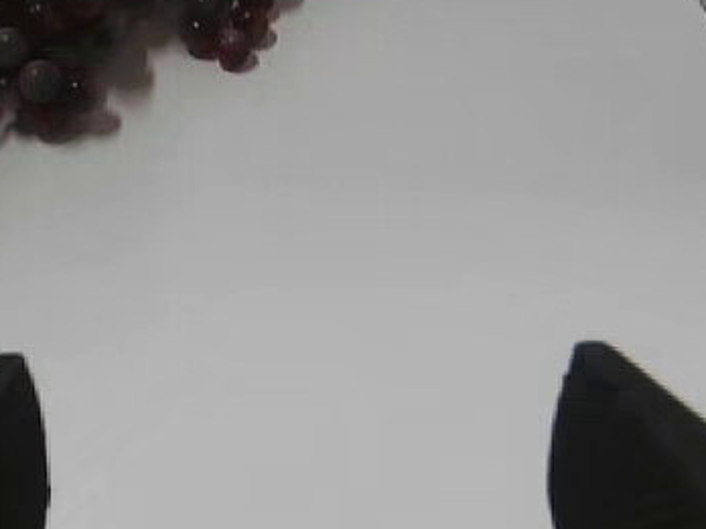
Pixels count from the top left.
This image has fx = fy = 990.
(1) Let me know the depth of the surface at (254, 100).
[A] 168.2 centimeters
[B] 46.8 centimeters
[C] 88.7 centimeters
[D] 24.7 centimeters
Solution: B
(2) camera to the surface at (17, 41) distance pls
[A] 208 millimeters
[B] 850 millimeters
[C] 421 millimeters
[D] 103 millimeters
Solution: C
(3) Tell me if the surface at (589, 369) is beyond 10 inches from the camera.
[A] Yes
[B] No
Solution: B
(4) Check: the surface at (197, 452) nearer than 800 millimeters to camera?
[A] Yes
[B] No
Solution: A
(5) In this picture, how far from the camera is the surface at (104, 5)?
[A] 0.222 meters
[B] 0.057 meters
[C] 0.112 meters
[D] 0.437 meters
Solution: D
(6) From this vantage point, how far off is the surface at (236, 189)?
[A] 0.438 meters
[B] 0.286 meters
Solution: A
